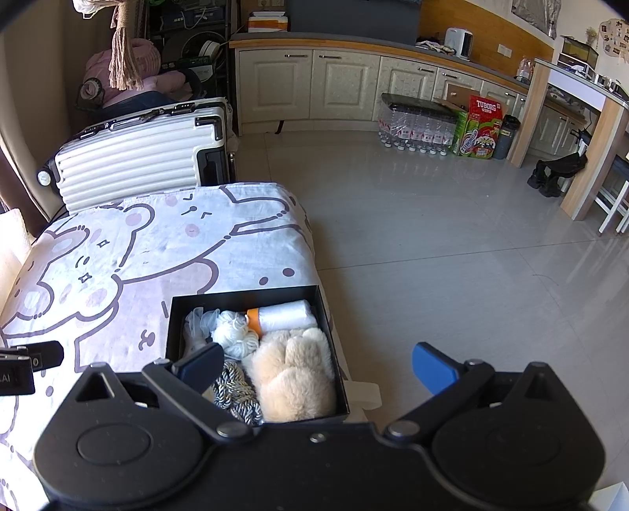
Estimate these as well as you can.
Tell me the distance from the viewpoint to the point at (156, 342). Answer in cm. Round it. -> Close to 37 centimeters.
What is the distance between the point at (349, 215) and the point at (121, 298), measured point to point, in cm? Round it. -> About 70 centimeters, straight-line.
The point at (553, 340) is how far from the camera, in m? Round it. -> Somewhere near 0.61 meters.
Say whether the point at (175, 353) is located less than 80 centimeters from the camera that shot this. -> Yes
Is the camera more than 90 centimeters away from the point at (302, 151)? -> Yes
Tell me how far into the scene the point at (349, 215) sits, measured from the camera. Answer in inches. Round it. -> It's 36 inches away.
